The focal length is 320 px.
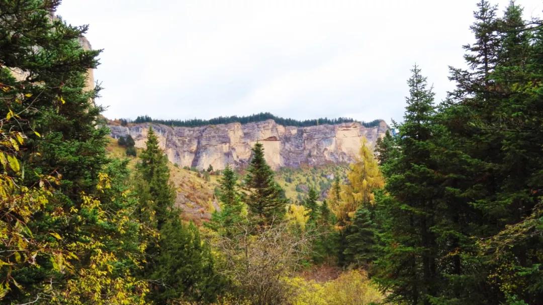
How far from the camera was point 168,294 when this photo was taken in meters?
12.7

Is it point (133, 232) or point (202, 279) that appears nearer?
point (133, 232)

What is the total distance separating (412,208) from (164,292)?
10.1 metres

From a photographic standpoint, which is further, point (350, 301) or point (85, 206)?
point (350, 301)

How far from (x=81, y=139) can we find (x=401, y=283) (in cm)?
1269

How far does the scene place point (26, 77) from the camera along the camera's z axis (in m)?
5.88

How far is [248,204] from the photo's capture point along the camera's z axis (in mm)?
22312

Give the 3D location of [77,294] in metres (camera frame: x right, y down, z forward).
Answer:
(-4.52, 3.31, 7.35)

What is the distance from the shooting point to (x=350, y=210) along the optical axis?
31516 millimetres

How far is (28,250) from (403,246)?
1101 centimetres

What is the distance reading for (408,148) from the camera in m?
12.3

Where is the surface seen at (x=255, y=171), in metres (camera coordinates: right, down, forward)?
(-1.14, 1.34, 22.69)

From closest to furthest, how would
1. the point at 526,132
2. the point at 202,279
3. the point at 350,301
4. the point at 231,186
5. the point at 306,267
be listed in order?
the point at 526,132 < the point at 202,279 < the point at 350,301 < the point at 306,267 < the point at 231,186

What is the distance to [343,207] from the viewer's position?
104ft

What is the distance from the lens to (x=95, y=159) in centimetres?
1045

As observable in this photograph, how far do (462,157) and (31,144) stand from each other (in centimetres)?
1160

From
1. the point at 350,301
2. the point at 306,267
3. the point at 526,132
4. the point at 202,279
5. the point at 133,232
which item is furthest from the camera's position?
the point at 306,267

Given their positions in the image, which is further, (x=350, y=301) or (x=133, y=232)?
(x=350, y=301)

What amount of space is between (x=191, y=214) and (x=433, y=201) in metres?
39.3

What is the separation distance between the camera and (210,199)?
54719 millimetres

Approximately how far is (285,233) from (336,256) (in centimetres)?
1948

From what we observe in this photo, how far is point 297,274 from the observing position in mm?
13406

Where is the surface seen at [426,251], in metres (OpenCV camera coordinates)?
(5.59, 3.57, 11.37)
